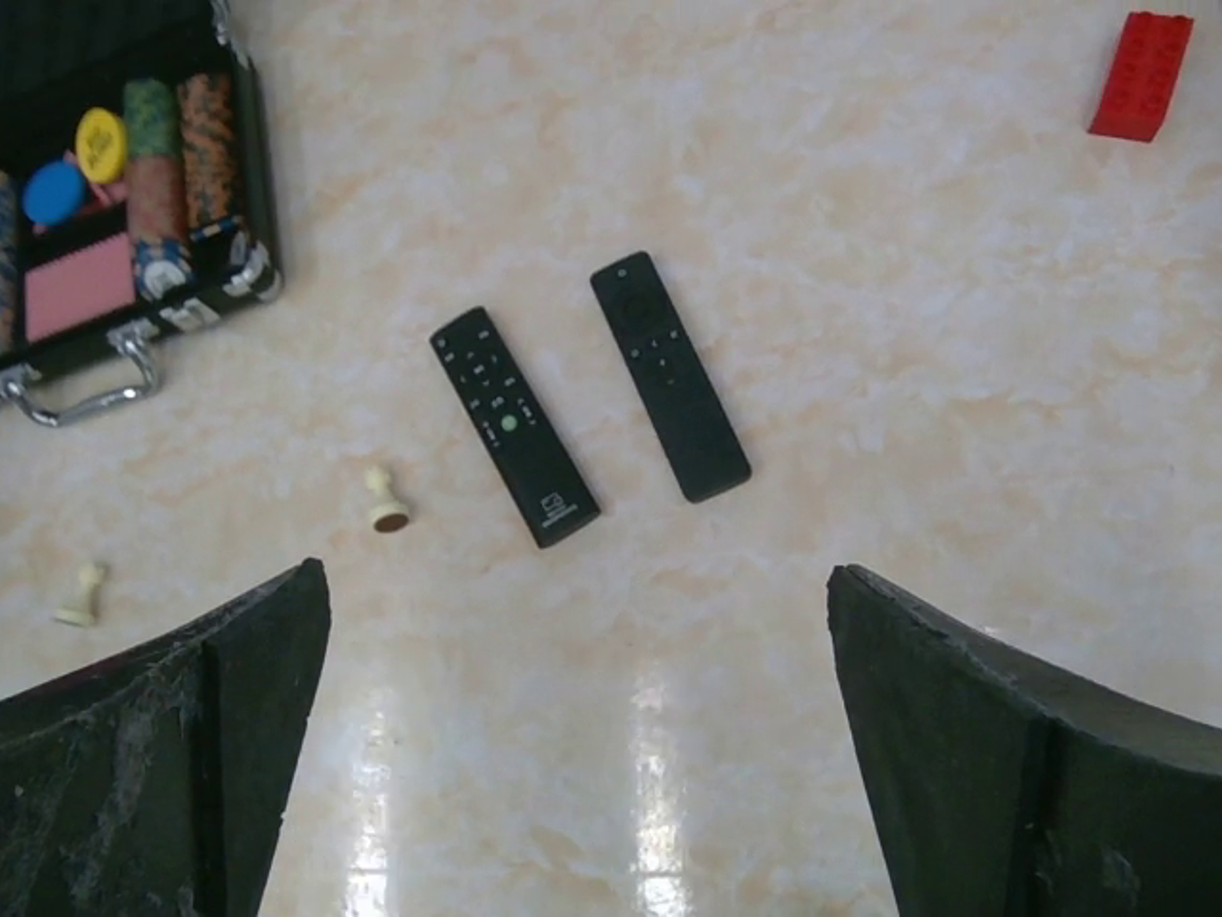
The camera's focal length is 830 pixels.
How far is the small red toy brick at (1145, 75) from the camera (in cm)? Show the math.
Real size ~ 3.3 cm
Opposite edges: (1111, 64), (1174, 85)
Size in pixels = sqrt((1174 - 1111)**2 + (85 - 64)**2) = 66 px
Distance from the camera = focal length * real size / size in pixels = 830 * 3.3 / 66 = 41.5 cm
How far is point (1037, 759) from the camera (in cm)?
7.9
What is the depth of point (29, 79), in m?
0.608
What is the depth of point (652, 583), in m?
0.439
